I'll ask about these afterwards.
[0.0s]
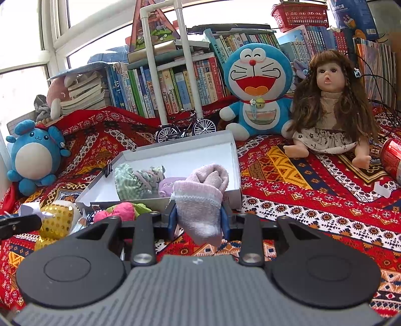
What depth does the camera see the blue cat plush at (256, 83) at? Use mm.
Somewhere near 390 mm.

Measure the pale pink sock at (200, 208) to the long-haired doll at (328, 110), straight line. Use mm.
I get 349 mm.

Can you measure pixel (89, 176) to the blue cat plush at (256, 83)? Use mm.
My estimate is 502 mm.

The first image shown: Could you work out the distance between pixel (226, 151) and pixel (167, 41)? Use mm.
Best guess: 399 mm.

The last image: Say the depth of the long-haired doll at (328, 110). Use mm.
I'd estimate 303 mm.

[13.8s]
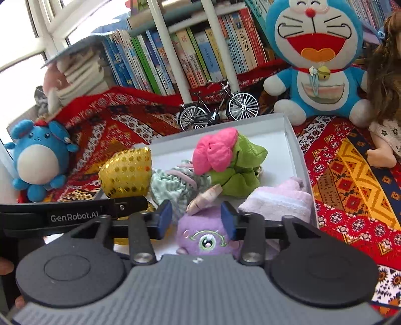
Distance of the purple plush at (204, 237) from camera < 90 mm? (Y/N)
N

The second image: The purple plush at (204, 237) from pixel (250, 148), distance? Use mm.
Just about 99 mm.

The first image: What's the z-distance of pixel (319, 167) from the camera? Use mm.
Looks like 289 mm.

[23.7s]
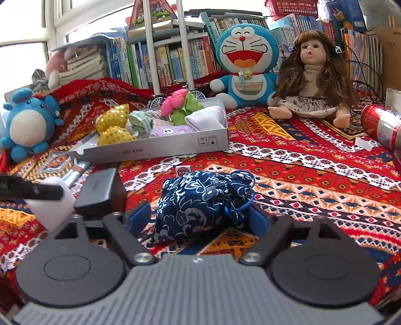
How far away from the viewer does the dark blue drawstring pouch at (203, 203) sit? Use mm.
Close to 123 mm.

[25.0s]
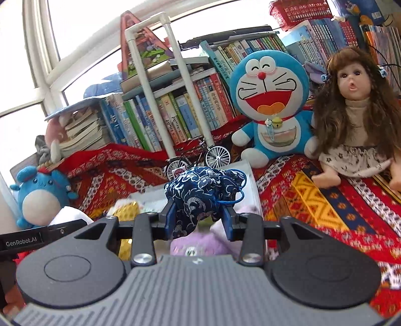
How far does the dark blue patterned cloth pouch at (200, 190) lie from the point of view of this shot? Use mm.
Its depth is about 129 mm.

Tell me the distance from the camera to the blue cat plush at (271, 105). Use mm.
I'd say 333 mm.

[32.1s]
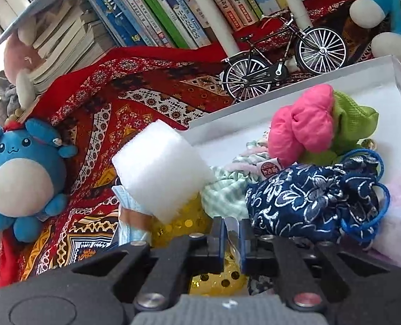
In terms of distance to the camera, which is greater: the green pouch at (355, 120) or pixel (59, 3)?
Pixel (59, 3) sits farther back.

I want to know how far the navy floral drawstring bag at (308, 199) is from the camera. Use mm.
122 mm.

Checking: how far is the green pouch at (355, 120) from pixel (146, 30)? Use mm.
I'd say 340 mm.

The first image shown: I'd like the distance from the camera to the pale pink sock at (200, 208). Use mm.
About 116 mm from the camera.

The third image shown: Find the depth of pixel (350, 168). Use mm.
Looks like 185 mm.

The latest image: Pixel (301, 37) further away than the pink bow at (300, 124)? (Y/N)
Y

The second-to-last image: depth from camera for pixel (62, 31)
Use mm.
Somewhere near 594 mm.

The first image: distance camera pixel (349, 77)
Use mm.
Pixel (349, 77) sits about 257 mm away.

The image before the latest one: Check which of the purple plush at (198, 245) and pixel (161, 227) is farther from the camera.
The purple plush at (198, 245), by depth.

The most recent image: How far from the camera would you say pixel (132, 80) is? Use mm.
407 mm or so.

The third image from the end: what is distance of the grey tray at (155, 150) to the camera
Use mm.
284 mm.

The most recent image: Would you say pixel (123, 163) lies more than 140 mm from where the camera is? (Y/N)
Y

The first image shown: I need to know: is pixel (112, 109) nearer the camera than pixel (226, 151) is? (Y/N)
N

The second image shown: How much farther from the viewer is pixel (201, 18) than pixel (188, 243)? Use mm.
By about 162 mm.

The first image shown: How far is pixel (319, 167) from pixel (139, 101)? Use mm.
Roughly 536 mm in a straight line.

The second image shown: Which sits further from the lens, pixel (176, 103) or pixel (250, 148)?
Pixel (176, 103) is the more distant one.

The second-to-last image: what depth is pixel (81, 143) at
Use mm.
It's roughly 492 mm from the lens.

